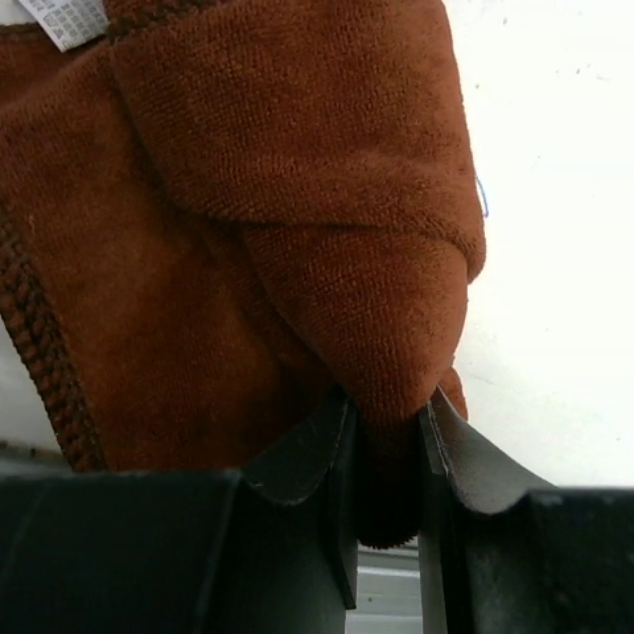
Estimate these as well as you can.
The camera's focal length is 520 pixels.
- Is the cloth at (226, 223) within 0.02 meters of the gripper's line of approach? Return JSON.
- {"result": false}
- would 0.007 meters of forward travel leave the gripper short of the cloth at (226, 223)
Return JSON.
- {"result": true}
- Could you tell me how far to the left or right the white tag is from the fingers? I need it in m. Return JSON. Count right as positive.
- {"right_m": -0.077}
- What advance is still needed to bring the fingertips level with the white tag? I need it in m. Return JSON.
- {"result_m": 0.054}
